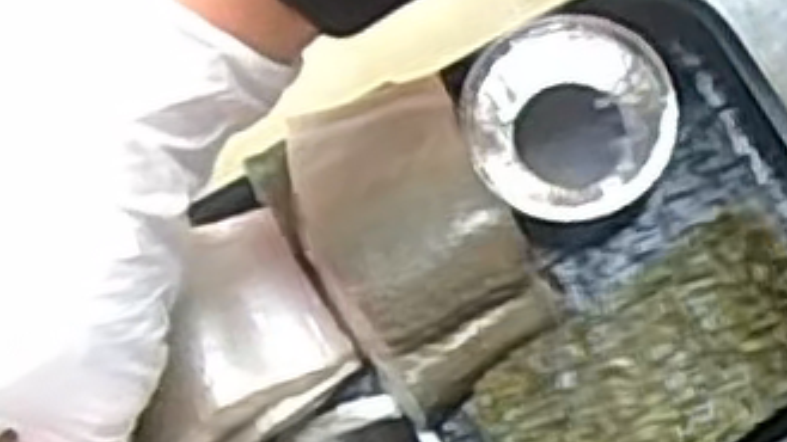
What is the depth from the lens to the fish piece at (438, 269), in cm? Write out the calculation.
Edges: (299, 119), (454, 405)
Physical size across the view: about 8.2 cm
Apparent size = sqrt((454 - 299)^2 + (405 - 119)^2) = 325 px
Focal length: about 1540 px
Distance = focal length * physical size / apparent size = 1540 * 8.2 / 325 = 38.9 cm
